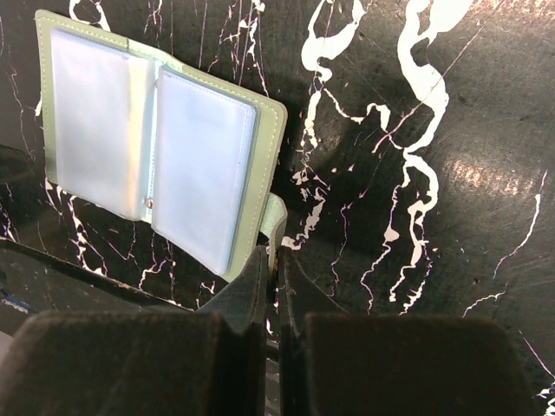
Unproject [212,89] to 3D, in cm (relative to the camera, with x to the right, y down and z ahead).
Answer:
(-2.9, -5.4, 14.9)

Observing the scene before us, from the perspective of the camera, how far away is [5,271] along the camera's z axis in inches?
12.52

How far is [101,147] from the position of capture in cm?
19.6

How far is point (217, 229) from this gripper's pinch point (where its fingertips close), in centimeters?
4.0

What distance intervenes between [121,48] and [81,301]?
0.731ft

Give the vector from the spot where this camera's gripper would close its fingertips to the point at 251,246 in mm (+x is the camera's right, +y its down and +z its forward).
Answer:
(-12, -2, 22)

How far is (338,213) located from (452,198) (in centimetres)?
5.3

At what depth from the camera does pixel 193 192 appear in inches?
6.88

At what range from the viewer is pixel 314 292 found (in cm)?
9.5

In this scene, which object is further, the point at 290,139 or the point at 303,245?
the point at 303,245

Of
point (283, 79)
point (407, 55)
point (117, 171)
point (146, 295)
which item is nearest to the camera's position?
point (407, 55)

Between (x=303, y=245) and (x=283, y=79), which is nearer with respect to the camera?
(x=283, y=79)

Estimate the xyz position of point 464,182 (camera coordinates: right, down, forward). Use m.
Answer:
(0.082, -0.013, 0.148)

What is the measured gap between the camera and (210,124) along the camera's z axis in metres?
0.155

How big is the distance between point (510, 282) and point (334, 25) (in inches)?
5.57

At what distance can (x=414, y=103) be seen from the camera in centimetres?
14.2

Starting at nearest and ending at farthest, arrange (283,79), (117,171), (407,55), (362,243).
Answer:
(407,55) < (283,79) < (362,243) < (117,171)

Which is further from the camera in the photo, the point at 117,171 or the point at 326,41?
the point at 117,171

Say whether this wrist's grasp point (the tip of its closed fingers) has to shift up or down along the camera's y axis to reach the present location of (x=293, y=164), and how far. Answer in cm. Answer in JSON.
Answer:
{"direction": "up", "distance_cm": 4.4}

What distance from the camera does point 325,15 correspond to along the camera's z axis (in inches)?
5.52

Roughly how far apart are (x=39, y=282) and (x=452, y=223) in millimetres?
337

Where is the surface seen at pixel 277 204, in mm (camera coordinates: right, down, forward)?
(0, -3, 160)

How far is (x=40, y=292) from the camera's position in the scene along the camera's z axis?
310 mm

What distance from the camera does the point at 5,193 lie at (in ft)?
0.864

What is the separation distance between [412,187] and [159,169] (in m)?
0.130

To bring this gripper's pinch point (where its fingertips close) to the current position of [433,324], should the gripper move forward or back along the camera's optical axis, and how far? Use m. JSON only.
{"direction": "back", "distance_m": 0.116}
